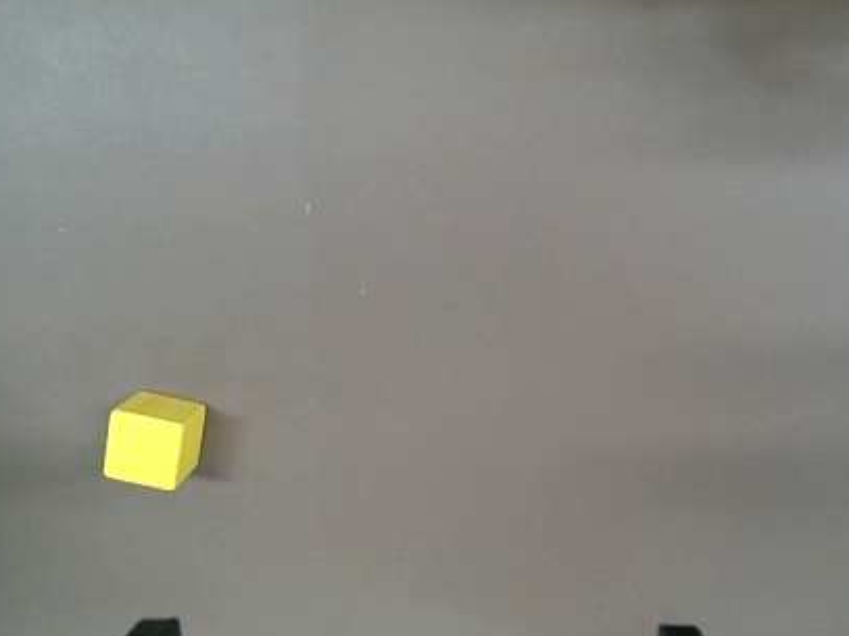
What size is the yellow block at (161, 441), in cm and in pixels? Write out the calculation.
Actual size: about 6.0 cm
Opposite edges: (109, 431), (199, 449)
Size in pixels = sqrt((199 - 109)^2 + (449 - 431)^2) = 92 px
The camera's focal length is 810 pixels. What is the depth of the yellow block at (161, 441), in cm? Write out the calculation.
Distance = focal length * actual size / size in pixels = 810 * 6.0 / 92 = 52.8 cm
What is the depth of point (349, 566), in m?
0.614
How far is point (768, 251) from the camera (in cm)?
55.8
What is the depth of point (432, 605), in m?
0.622
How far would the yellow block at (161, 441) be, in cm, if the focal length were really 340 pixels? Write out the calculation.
Distance = focal length * actual size / size in pixels = 340 * 6.0 / 92 = 22.2 cm
